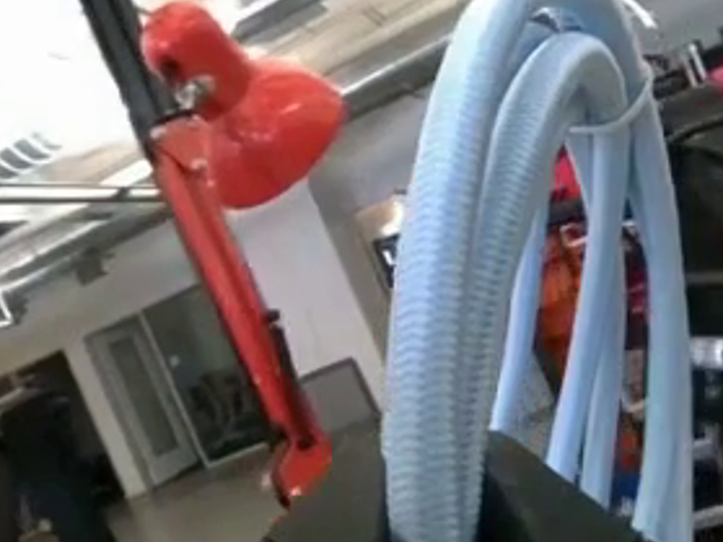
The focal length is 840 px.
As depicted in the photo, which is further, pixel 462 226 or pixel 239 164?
pixel 239 164

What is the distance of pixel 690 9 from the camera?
4.738 meters

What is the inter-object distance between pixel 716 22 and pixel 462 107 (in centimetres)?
517.9

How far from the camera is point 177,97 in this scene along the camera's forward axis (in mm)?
596

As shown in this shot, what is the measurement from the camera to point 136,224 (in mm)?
5544

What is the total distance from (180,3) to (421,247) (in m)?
0.541

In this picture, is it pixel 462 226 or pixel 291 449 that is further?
pixel 291 449

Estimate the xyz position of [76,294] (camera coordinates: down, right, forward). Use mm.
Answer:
(159, -1913, 5536)

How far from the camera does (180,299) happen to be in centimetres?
544.5

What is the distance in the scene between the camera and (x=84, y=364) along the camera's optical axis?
5470 millimetres

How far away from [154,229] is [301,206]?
992 mm

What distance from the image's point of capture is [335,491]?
0.083 m

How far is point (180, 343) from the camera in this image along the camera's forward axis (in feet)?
17.831

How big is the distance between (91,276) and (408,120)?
2.316m

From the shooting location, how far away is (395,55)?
4950mm

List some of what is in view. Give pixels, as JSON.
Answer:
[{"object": "cable", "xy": [501, 296]}]

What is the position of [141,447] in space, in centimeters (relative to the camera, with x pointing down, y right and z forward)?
(116.1, -145.5, 540.0)
